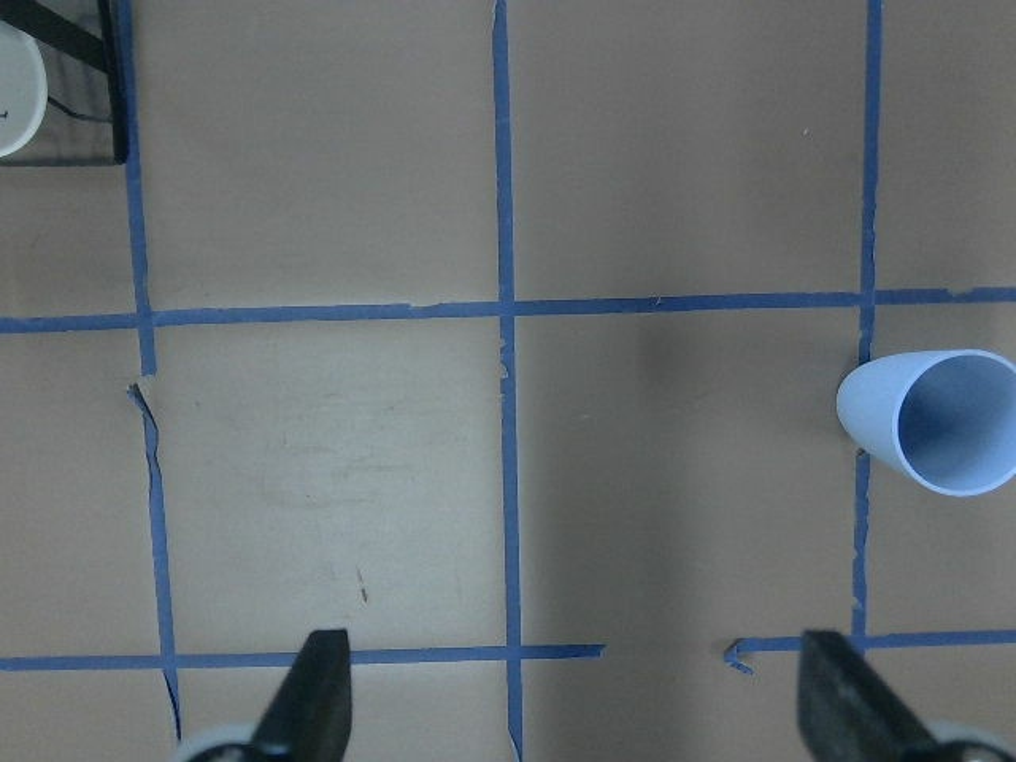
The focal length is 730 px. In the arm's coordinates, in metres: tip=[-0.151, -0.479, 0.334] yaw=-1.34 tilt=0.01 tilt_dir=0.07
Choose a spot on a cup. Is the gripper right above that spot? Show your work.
Cup: at (932, 413)
Going straight down, the gripper lands at: (530, 422)
Error right in the picture ≈ 0.264 m
Error up in the picture ≈ 0.006 m
Picture right, in the arm's axes = (cos(yaw), sin(yaw)) = (cos(-1.34), sin(-1.34)) = (0.229, -0.973)
Picture up, in the arm's axes = (-sin(yaw), cos(yaw)) = (0.973, 0.229)
Move = error right × picture right + error up × picture up = 0.264 × (0.229, -0.973) + 0.006 × (0.973, 0.229) = (0.066, -0.255) m
Goal = tip + move = (-0.151, -0.479) + (0.066, -0.255) = (-0.085, -0.734) m
Length of the move = √(0.066² + (-0.255)²) = 0.263 m
Lined up (within 0.02 m)? 0.263 ≥ 0.02, so no
